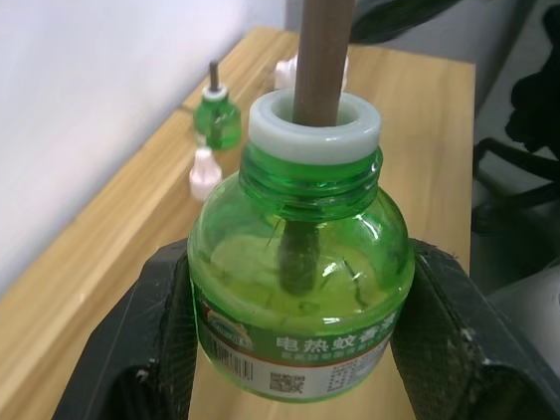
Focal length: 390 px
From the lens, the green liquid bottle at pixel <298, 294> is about 6.6cm away.
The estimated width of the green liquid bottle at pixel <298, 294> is 4.2cm.
